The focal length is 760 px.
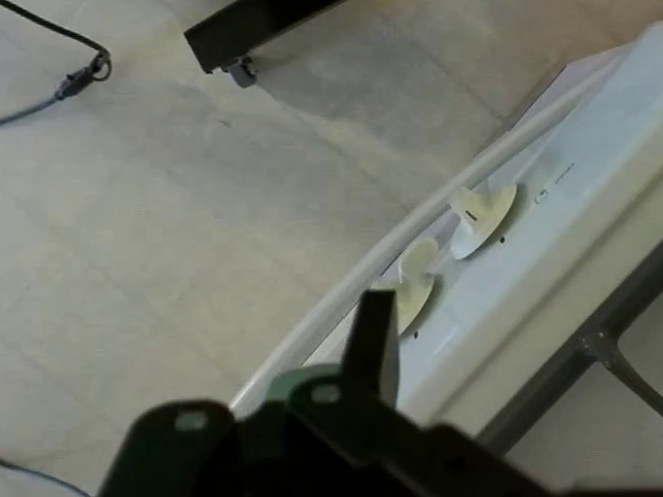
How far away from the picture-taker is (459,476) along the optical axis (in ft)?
0.291

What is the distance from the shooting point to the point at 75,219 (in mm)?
1484

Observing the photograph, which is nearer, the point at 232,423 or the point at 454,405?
the point at 232,423

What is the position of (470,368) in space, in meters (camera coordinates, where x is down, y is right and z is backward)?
(0.063, 0.073, -0.392)

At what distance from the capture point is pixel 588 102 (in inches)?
17.12

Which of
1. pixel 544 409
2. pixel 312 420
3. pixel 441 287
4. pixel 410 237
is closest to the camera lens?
pixel 312 420

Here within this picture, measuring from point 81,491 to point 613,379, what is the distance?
1420 mm

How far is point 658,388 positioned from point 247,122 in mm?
1060

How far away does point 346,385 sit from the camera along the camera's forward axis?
12.0 centimetres

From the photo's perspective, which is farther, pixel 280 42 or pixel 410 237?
pixel 280 42

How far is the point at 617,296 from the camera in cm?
36.7

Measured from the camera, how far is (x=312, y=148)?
134.9cm

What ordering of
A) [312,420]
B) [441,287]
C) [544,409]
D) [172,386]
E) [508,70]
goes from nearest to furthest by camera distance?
[312,420] → [544,409] → [441,287] → [508,70] → [172,386]

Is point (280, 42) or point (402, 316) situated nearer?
point (402, 316)

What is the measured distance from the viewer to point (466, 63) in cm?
125.2

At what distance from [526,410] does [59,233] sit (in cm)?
126.0

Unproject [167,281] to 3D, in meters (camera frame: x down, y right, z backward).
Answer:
(0.060, -0.295, -1.472)

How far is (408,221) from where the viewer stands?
0.538 m

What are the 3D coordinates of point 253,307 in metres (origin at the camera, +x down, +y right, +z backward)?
(0.108, -0.138, -1.444)

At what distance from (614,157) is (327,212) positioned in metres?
1.024

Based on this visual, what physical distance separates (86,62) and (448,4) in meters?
0.642

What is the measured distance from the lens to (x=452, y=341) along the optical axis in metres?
0.396

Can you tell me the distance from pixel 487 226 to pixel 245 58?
3.151ft
